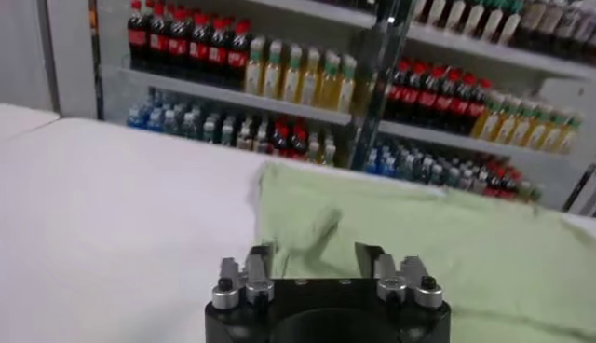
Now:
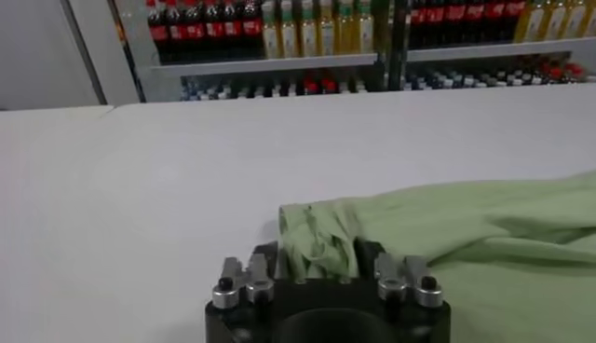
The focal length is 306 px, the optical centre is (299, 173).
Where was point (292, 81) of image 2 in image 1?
[265, 119]
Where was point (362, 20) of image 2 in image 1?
[344, 82]
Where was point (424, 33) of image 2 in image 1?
[397, 109]
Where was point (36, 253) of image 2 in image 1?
out of view
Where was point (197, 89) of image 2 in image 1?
[164, 101]
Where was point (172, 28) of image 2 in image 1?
[153, 36]
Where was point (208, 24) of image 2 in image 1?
[192, 43]
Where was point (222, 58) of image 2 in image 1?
[198, 80]
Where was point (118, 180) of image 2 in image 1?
[32, 223]
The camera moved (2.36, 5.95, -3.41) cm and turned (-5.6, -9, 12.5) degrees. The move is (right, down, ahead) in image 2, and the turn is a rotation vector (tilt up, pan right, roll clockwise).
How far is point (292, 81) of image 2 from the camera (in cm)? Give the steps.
Same point in image 1: (265, 119)
Lens distortion: small
With the camera's turn undone = (265, 119) rotated by (5.6, 9, -12.5) degrees = (298, 92)
Shift in y = 92 − 81 = 11 px
Pixels from centre = 92 − 173 = -81 px
Depth = (focal length × move down − pixels from centre × move ahead) / shift = (306 × 5.95 − (-81) × (-3.41)) / 11 = (1820.7 − 276.21) / 11 = 1544.49 / 11 = 140.4 cm
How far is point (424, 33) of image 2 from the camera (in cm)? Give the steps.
Same point in image 1: (397, 109)
Lens distortion: small
With the camera's turn undone = (397, 109) rotated by (5.6, 9, -12.5) degrees = (435, 45)
Shift in y = 45 − 33 = 12 px
Pixels from centre = 45 − 173 = -128 px
Depth = (focal length × move down − pixels from centre × move ahead) / shift = (306 × 5.95 − (-128) × (-3.41)) / 12 = (1820.7 − 436.48) / 12 = 1384.22 / 12 = 115.4 cm
